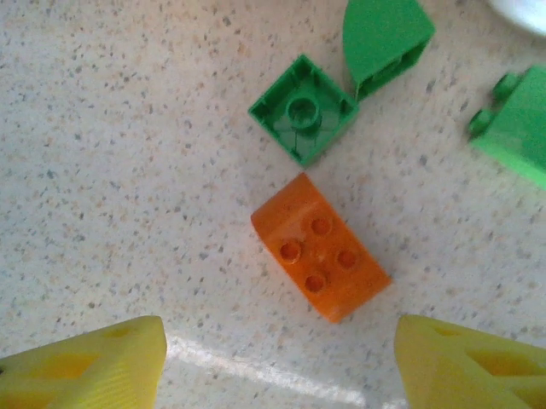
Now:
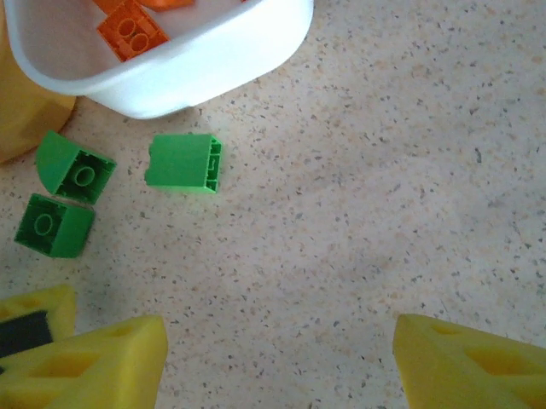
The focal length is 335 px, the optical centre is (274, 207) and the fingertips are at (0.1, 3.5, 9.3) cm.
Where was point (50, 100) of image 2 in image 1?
out of view
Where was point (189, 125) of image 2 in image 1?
out of view
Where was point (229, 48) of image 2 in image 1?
out of view
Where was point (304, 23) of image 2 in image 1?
out of view
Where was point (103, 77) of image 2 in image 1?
out of view
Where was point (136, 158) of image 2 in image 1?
[449, 74]
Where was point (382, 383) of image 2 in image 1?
out of view
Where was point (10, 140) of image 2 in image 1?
out of view
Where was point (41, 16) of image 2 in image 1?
out of view
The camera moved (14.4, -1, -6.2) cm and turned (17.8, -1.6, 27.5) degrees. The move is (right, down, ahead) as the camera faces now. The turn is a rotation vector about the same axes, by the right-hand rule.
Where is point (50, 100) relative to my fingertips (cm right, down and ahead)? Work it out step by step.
Same point in image 1: out of view, so can't triangulate
Depth by eye ≈ 20.8 cm
Right of the camera ≈ -14.1 cm
Down from the camera ≈ -6.8 cm
From the fingertips = (right, down, depth) - fingertips = (-14.1, -6.8, 20.8) - (0.1, 3.5, 9.3) = (-14.2, -10.3, 11.5) cm
Between the fingers? no
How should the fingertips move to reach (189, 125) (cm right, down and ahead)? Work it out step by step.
Same point in image 1: out of view, so can't triangulate
Depth by eye ≈ 21.0 cm
Right of the camera = (x - centre x) × depth / focal length = (189 - 274) × 21.0 / 335 = -5.3 cm
Down from the camera = (y - centre y) × depth / focal length = (125 - 207) × 21.0 / 335 = -5.1 cm
From the fingertips = (right, down, depth) - fingertips = (-5.3, -5.1, 21.0) - (0.1, 3.5, 9.3) = (-5.4, -8.6, 11.7) cm
Between the fingers? no
